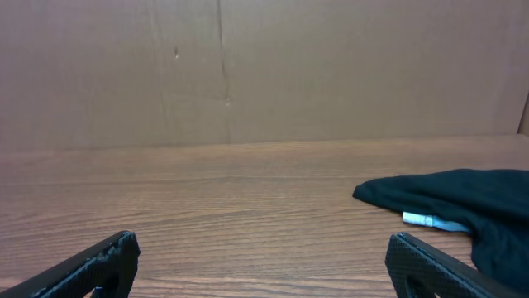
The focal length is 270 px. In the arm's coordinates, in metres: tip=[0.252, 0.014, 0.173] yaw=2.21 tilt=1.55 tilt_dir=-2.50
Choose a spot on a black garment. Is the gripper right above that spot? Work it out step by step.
Black garment: at (478, 199)
Where the gripper would land: below the image
Gap right in the image ≈ 0.273 m
Gap up in the image ≈ 0.215 m
Image right, in the arm's axes = (cos(yaw), sin(yaw)) = (cos(2.21), sin(2.21)) = (-0.597, 0.803)
Image up, in the arm's axes = (-sin(yaw), cos(yaw)) = (-0.803, -0.597)
Move = gap right × image right + gap up × image up = 0.273 × (-0.597, 0.803) + 0.215 × (-0.803, -0.597) = (-0.336, 0.091) m
Goal = tip + move = (0.252, 0.014) + (-0.336, 0.091) = (-0.084, 0.105) m
Length of the move = √((-0.336)² + 0.091²) = 0.348 m
Lined up (within 0.02 m)? 0.348 ≥ 0.02, so no
